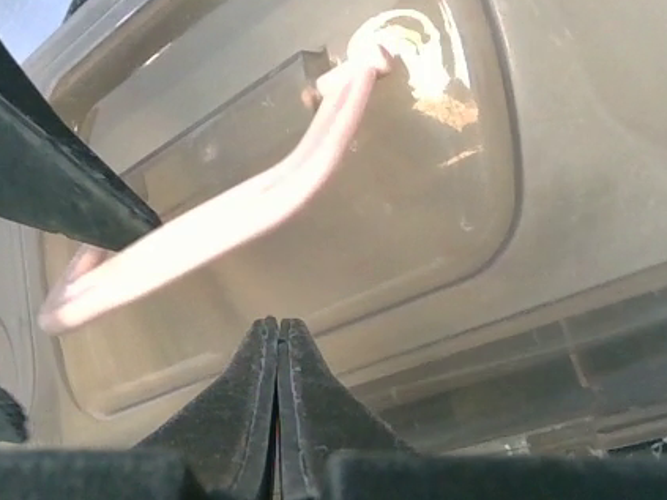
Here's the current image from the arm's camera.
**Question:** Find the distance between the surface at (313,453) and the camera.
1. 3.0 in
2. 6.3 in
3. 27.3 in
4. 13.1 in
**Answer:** 1

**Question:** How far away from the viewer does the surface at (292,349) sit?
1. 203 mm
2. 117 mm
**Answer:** 2

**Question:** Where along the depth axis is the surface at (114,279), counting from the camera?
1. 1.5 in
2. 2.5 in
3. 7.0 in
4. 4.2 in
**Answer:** 3

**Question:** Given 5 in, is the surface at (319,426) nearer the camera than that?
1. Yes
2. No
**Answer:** 1

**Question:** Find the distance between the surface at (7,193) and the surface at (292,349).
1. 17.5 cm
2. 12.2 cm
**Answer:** 2

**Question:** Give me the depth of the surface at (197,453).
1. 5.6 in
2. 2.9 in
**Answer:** 2

